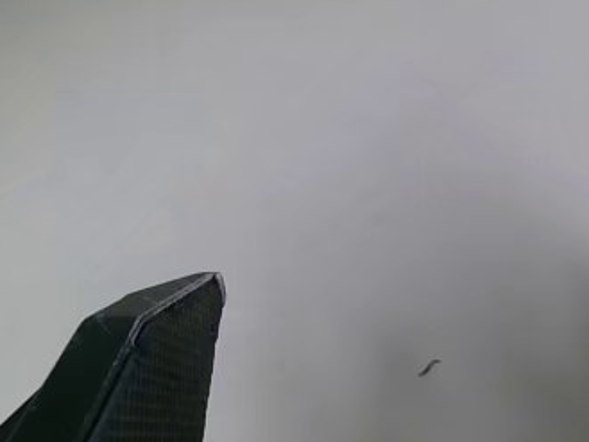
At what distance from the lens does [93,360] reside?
0.232ft

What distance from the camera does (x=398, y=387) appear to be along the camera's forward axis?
15.8 cm

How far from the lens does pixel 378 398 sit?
0.16 meters

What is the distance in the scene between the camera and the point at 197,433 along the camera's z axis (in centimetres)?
9.1

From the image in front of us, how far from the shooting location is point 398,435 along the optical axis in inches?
5.90

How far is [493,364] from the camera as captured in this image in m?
0.16

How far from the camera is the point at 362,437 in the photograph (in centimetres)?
15.0

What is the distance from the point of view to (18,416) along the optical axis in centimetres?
6.8
